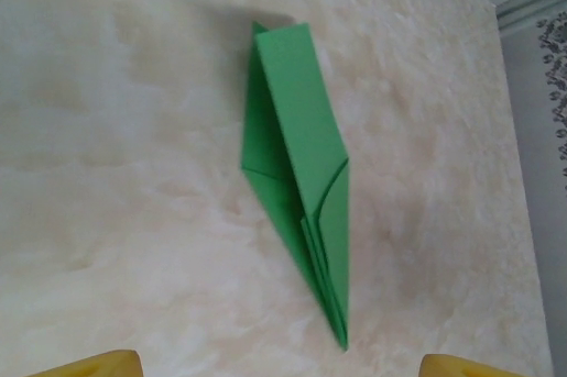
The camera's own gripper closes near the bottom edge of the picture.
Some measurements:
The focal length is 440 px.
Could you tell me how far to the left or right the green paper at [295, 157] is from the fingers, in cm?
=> right: 0.8 cm
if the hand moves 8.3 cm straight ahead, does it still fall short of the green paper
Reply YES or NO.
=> YES
